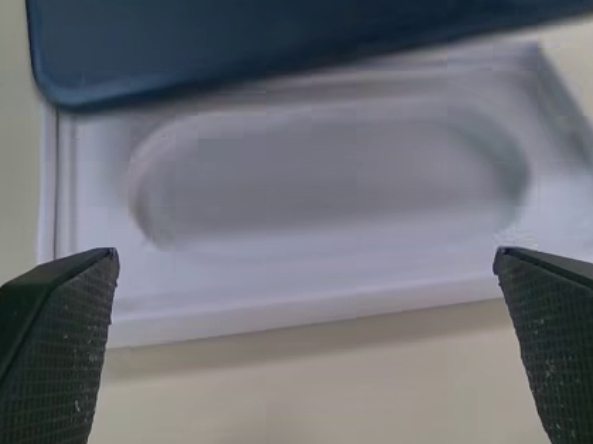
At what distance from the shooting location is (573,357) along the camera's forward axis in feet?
0.261

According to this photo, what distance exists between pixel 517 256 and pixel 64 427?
0.252 ft

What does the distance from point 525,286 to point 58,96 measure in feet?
0.371

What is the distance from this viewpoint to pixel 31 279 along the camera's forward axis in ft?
0.247

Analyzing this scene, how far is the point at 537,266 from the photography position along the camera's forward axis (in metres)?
0.091

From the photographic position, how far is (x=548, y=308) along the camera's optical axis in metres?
0.087

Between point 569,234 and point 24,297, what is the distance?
0.172 meters

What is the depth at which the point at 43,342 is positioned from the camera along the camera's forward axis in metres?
0.066

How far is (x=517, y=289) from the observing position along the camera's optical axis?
98 millimetres

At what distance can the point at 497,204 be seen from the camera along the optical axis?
0.635ft

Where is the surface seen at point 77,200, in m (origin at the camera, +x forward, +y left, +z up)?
(0.183, 0.073, 0.007)

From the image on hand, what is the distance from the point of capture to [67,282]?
0.249 ft

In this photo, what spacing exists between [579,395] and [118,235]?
0.139 m

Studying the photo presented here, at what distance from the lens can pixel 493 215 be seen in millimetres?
191

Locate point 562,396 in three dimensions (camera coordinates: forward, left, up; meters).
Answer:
(0.082, -0.038, -0.025)

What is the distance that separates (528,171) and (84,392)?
6.75 inches

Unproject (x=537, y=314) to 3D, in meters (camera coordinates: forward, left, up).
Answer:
(0.091, -0.038, -0.015)
